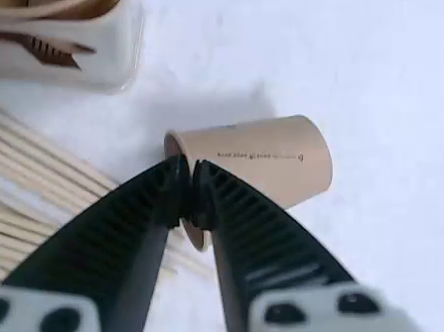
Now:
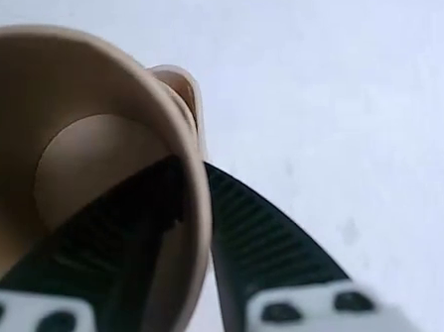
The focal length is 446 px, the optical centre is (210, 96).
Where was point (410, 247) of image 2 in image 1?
[305, 109]
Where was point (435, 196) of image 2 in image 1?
[341, 71]
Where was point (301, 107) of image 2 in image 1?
out of view
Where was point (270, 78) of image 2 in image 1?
out of view
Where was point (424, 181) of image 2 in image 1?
[336, 56]
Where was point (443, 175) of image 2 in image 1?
[354, 55]
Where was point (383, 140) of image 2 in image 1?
[312, 10]
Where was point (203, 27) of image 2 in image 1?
out of view
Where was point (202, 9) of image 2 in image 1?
out of view
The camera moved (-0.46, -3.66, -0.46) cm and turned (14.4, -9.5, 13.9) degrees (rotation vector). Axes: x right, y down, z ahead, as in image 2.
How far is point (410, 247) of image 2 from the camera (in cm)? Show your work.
In image 1: (305, 109)
Lens distortion: small
Corrected for the turn = (305, 109) rotated by (-14.4, 9.5, -13.9) degrees = (405, 192)
Parallax in y = 192 - 247 = -55 px
Pixels from centre = 192 - 96 = 96 px
Depth = (focal length · move down - pixels from centre · move ahead) / parallax = (446 · (-3.66) - 96 · (-0.46)) / (-55) = (-1632.36 - (-44.16)) / (-55) = -1588.2 / (-55) = 28.9 cm
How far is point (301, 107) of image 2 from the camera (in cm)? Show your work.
In image 1: out of view, so can't triangulate
Estimated depth ≈ 34.8 cm
